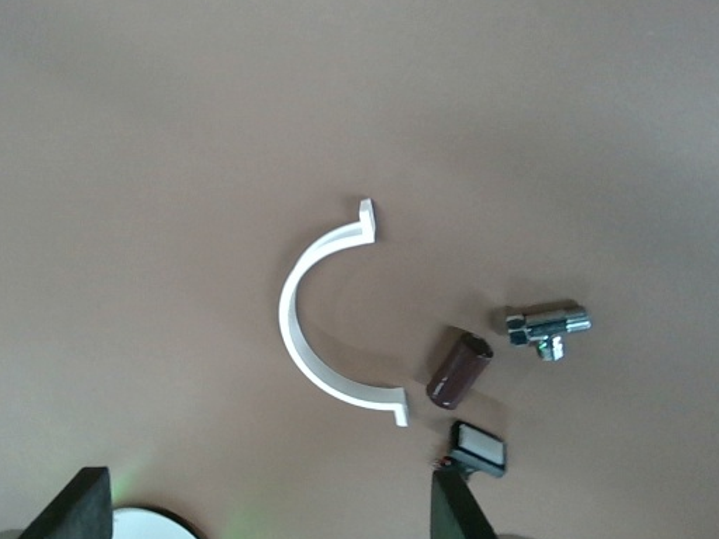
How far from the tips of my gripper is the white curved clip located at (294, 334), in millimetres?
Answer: 302 millimeters.
